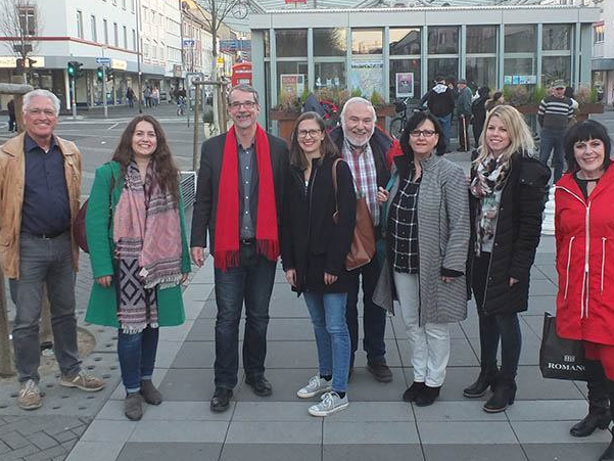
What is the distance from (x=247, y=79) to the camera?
25.5 metres

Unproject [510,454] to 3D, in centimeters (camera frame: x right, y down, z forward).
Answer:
(103, 114, 381)

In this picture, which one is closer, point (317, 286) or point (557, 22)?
point (317, 286)

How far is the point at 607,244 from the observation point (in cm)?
363

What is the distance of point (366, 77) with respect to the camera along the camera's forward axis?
19.5 meters

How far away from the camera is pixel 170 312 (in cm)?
440

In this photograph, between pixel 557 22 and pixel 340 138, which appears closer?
pixel 340 138

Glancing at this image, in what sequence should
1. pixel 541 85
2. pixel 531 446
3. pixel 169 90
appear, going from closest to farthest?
pixel 531 446 < pixel 541 85 < pixel 169 90

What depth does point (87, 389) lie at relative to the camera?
472 centimetres

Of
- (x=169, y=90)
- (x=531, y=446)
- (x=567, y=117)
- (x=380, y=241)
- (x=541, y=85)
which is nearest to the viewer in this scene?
(x=531, y=446)

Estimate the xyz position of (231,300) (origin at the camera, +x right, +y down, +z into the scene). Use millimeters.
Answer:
(-449, 413, 4484)

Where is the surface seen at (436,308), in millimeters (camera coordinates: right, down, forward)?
(735, 440, 4245)

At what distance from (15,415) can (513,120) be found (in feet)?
10.8

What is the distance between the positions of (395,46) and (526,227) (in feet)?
53.3

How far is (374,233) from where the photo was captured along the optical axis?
14.8 ft

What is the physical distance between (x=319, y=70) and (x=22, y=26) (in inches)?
1077

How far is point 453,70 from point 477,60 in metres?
0.68

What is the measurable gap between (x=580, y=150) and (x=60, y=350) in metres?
3.30

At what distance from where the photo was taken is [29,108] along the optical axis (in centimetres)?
439

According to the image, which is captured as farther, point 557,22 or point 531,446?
point 557,22

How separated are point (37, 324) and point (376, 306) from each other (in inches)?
82.2

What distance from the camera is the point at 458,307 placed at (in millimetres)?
4235

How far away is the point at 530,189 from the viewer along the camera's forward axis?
3992 mm
